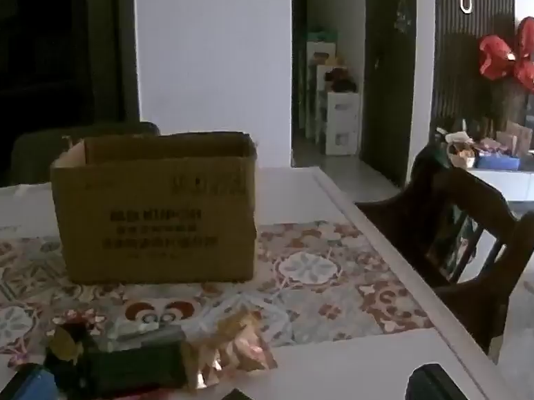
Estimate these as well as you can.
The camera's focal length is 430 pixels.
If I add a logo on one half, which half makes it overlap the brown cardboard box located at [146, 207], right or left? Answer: Left
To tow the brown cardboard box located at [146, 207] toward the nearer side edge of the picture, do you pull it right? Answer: No
